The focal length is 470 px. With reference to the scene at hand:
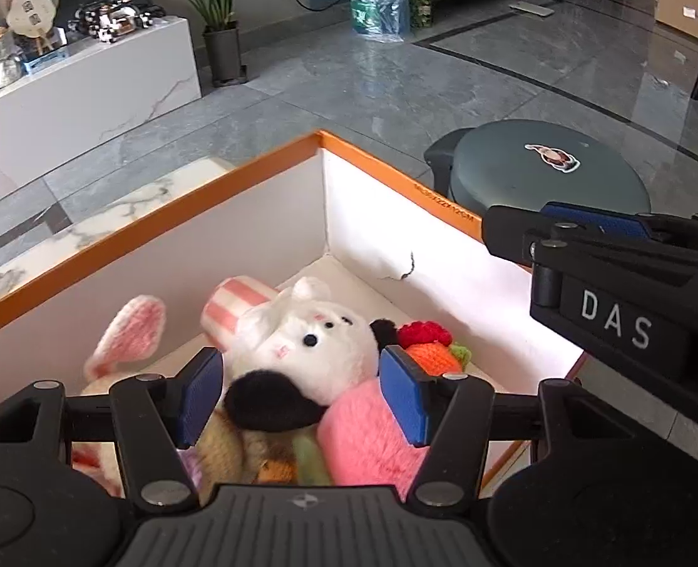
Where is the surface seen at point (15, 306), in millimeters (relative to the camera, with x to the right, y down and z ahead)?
(-167, 15, 192)

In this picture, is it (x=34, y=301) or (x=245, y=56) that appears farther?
(x=245, y=56)

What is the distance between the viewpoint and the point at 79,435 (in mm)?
85

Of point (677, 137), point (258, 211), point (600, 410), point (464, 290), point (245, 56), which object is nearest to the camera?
point (600, 410)

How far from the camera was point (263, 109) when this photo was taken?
137.6 centimetres

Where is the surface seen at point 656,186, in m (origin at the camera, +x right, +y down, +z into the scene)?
(0.915, -0.261, 1.136)

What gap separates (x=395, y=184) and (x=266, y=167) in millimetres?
78

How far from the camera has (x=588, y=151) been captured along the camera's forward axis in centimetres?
47.6

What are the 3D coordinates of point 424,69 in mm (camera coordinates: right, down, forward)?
(297, -790, 1599)

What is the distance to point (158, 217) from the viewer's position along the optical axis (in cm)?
23.3

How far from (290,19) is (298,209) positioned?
1.91 meters

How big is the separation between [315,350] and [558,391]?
0.14m

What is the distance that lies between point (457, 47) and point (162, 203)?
1777 mm

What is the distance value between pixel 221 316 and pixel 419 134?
113.9 cm

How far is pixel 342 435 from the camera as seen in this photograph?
0.20 metres

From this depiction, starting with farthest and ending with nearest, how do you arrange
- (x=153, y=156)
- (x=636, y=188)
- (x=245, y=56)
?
(x=245, y=56) > (x=153, y=156) > (x=636, y=188)

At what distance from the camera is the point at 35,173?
1135mm

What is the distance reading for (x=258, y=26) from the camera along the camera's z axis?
5.752 feet

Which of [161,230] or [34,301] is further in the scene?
[161,230]

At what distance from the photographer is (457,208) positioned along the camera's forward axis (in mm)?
233

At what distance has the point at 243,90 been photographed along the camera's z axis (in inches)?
58.25

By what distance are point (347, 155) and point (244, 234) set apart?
0.08m

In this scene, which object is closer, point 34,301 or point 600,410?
point 600,410
